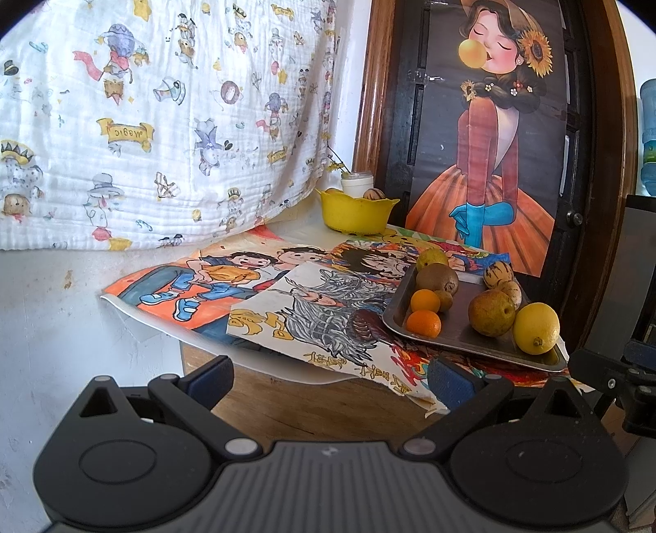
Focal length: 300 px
[INFO] width (the white jar near x=356, y=184): 0.076 m
[INFO] the yellow bowl near x=345, y=213 depth estimate: 0.704 m
